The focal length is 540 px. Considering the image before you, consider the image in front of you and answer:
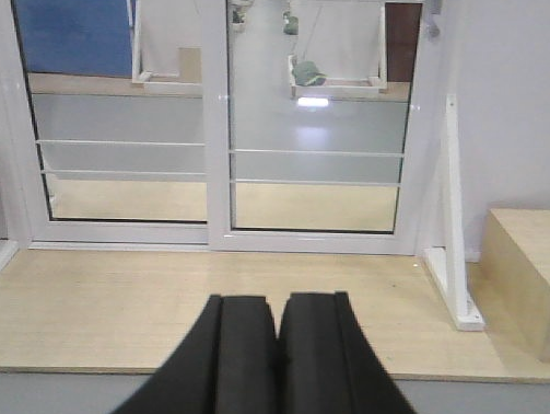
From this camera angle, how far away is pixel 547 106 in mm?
1594

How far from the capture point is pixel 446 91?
1566 mm

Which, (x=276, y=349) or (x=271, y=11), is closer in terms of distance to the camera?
(x=276, y=349)

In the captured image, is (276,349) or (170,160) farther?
(170,160)

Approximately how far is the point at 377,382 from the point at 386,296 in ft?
5.111

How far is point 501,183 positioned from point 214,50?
96.9cm

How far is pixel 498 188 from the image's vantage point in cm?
170.7

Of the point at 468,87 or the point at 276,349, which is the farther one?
the point at 468,87

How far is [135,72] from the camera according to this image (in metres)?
1.597

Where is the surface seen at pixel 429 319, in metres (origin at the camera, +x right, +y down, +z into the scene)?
(0.427, 0.310, 1.508)

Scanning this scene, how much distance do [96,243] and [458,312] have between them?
3.785 feet

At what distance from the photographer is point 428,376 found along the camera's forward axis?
51.94 inches

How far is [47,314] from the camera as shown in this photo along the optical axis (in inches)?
58.56

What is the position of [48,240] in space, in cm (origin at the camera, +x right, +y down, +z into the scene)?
(-75.3, 11.0, 182.1)

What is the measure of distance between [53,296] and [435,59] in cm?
127.6

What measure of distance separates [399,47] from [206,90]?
570mm

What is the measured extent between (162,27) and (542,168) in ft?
4.000

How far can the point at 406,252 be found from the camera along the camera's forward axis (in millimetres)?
1806

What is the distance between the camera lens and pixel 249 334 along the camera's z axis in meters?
0.107

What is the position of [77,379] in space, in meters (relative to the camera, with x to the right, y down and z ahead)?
(-0.466, 0.405, 1.298)

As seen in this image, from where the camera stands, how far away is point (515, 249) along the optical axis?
151.2 centimetres
